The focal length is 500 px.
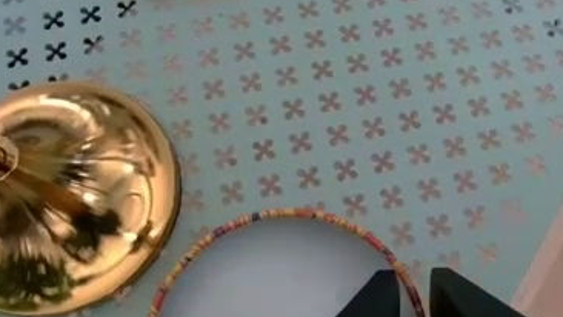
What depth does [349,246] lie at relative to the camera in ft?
0.339

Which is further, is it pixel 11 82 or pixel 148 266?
pixel 11 82

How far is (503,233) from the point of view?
0.134 meters

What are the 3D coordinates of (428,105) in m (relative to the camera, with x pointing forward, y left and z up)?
(0.149, -0.045, 0.016)

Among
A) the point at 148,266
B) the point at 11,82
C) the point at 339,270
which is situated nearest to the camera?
the point at 339,270

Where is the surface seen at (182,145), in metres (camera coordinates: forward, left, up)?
(0.153, 0.028, 0.003)

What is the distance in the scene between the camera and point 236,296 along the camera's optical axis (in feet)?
0.331

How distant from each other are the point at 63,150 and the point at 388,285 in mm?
97

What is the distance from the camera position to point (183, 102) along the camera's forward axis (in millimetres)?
158

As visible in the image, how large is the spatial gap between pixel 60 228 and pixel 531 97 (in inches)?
5.47

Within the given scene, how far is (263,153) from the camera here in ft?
0.490

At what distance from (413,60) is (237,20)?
57 millimetres

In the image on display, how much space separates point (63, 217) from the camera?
0.138m

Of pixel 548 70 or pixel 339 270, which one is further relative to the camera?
pixel 548 70

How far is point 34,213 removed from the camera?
0.138 meters

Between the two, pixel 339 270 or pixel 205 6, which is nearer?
pixel 339 270

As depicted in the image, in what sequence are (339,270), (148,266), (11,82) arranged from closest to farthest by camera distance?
(339,270), (148,266), (11,82)

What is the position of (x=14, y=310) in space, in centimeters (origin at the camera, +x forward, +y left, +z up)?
(13.7, 6.8, -3.9)

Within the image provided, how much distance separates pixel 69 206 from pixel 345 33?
9.4 centimetres

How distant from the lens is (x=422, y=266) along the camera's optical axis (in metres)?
0.133

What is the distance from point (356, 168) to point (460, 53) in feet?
0.170

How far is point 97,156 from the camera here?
0.143 metres

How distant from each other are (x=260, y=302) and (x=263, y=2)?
0.104 meters
